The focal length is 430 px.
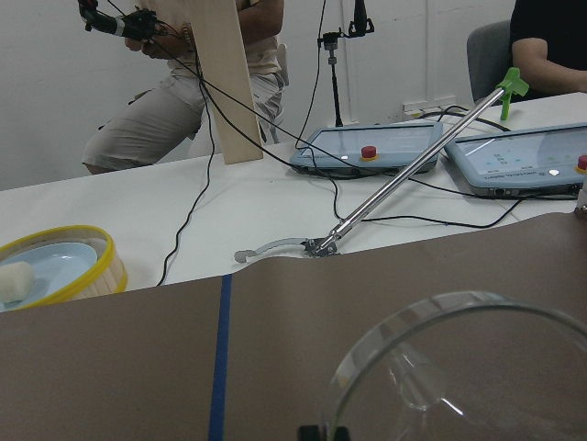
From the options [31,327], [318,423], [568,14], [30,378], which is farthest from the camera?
[568,14]

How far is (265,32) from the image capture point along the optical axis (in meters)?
1.27

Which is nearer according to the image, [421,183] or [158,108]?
[421,183]

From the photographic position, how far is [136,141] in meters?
1.31

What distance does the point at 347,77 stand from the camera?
216.7 cm

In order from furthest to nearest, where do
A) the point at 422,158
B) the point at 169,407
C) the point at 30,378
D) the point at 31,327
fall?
1. the point at 422,158
2. the point at 31,327
3. the point at 30,378
4. the point at 169,407

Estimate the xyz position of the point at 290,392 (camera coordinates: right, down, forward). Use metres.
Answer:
(-0.003, 0.118, 0.298)

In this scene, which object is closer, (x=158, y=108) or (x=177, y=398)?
(x=177, y=398)

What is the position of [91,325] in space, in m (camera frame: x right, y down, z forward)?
(-0.188, 0.095, 0.395)

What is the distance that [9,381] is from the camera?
347 millimetres

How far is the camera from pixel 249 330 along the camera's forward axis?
35.9 centimetres

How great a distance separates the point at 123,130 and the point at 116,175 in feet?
0.98

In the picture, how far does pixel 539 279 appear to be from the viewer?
14.24 inches

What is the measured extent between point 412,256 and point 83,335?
0.31 m

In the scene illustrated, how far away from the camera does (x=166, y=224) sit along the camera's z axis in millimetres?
783

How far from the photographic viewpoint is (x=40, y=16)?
1884 millimetres

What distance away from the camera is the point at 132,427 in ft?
0.96

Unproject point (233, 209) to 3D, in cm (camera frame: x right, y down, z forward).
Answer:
(-11.3, -2.6, 79.8)

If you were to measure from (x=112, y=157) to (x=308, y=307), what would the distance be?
1095 millimetres

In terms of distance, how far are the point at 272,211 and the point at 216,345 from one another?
43.4 centimetres

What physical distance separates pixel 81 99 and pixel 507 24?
186.1cm

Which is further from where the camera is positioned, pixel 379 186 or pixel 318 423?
pixel 379 186

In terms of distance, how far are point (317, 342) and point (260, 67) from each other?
3.716ft
